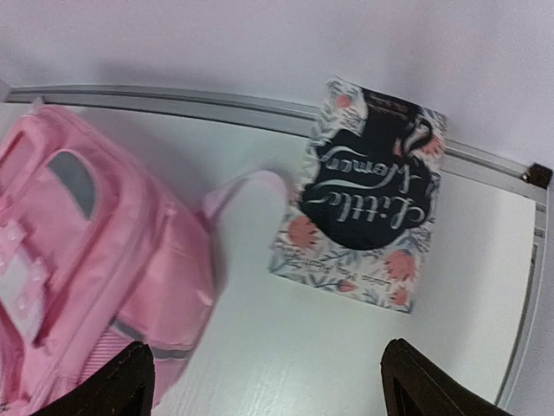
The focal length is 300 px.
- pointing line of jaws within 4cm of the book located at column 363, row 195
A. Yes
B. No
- B
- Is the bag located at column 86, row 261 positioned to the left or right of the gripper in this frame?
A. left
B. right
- A
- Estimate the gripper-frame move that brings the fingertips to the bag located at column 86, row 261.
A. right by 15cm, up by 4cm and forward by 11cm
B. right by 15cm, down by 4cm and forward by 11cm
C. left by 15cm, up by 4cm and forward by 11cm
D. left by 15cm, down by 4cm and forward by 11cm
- D
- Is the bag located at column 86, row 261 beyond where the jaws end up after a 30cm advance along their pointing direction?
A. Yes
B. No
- B
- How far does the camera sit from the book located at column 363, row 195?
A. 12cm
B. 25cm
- B
